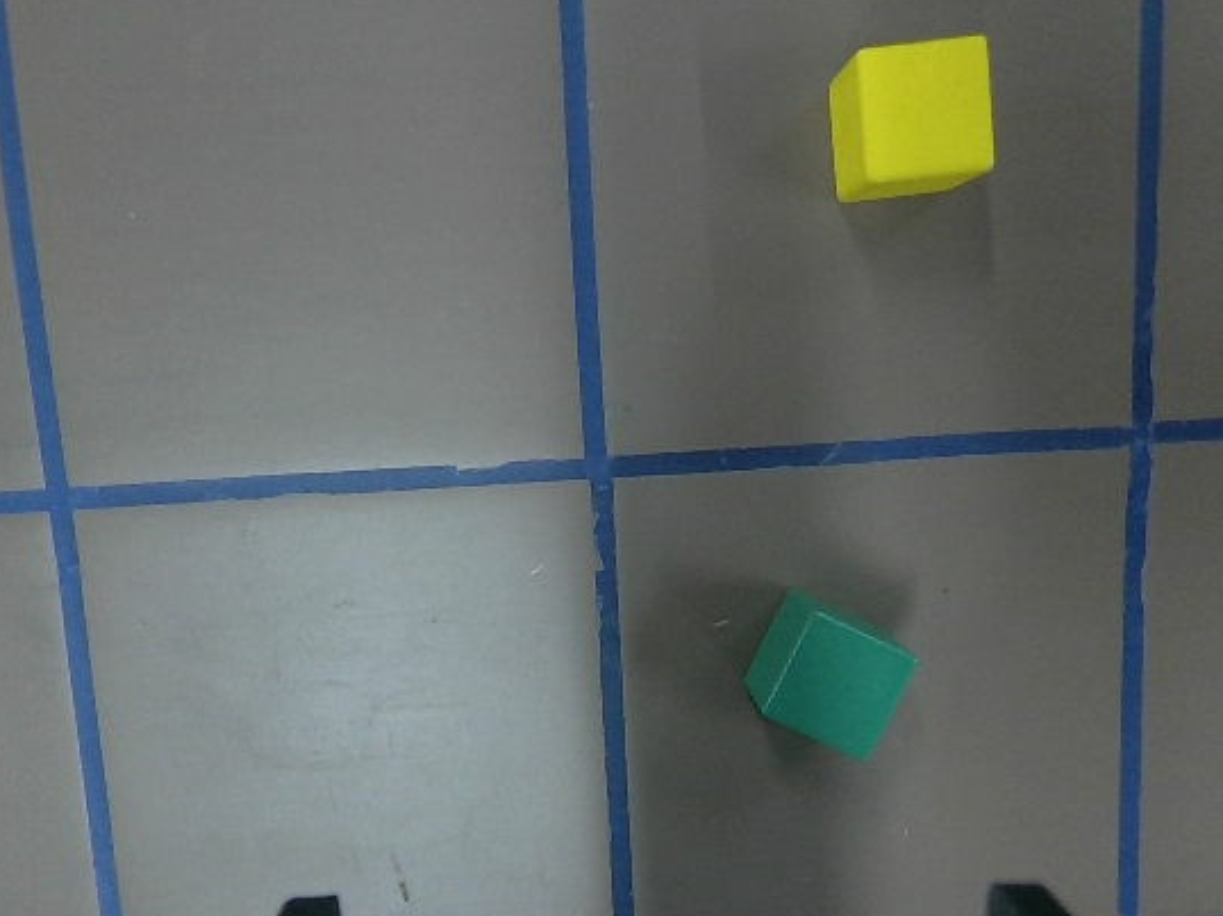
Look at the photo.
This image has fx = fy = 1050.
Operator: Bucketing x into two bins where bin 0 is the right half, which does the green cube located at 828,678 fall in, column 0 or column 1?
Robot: column 0
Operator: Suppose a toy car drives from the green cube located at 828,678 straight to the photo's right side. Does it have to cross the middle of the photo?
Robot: no
